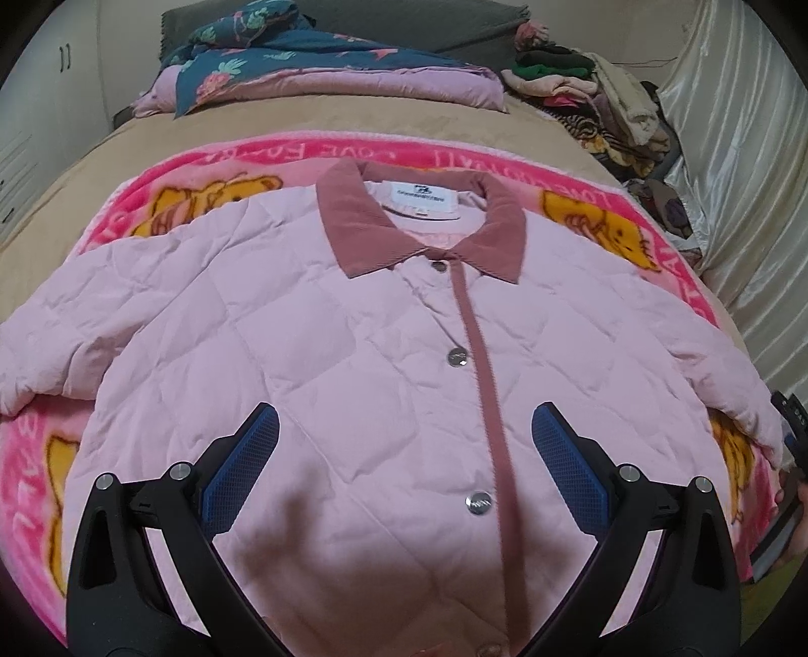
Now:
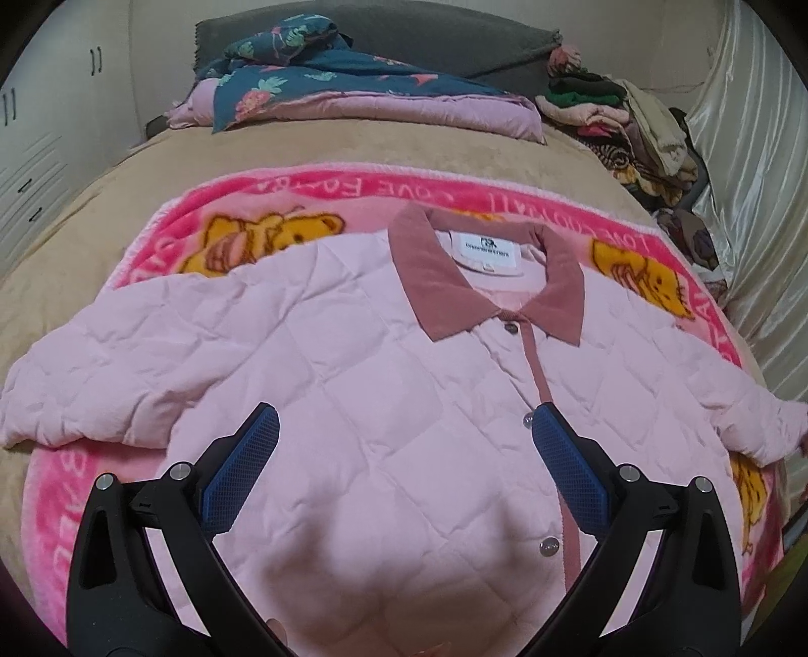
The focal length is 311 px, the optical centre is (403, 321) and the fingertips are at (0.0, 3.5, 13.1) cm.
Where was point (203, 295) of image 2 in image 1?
[140, 253]
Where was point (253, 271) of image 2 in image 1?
[188, 229]
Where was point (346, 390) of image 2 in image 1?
[255, 327]
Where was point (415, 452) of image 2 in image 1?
[318, 386]
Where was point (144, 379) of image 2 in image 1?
[81, 331]
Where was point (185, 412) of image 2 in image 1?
[114, 359]
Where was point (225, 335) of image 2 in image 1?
[154, 285]
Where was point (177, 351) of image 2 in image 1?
[112, 304]
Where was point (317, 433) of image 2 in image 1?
[222, 368]
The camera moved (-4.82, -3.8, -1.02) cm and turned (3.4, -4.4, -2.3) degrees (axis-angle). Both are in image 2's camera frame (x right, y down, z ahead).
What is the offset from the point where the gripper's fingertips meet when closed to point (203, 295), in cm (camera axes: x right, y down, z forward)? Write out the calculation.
In image 1: (140, 253)
Lens distortion: too large to triangulate
Depth by eye ~ 25.2 cm
Right of the camera ~ -19.1 cm
Down from the camera ~ -2.4 cm
From the fingertips = (right, down, depth) - fingertips = (-19.1, -2.4, 25.2) - (0.0, 3.5, 13.1) = (-19.1, -5.9, 12.1) cm
If I closed now, would that point be between the fingertips? no
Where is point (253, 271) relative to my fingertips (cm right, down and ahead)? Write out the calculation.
In image 1: (188, 229)
Lens distortion: too large to triangulate
Depth by eye ~ 28.9 cm
Right of the camera ~ -15.3 cm
Down from the camera ~ -5.1 cm
From the fingertips = (right, down, depth) - fingertips = (-15.3, -5.1, 28.9) - (0.0, 3.5, 13.1) = (-15.3, -8.6, 15.8) cm
If I closed now, would that point be between the fingertips? no
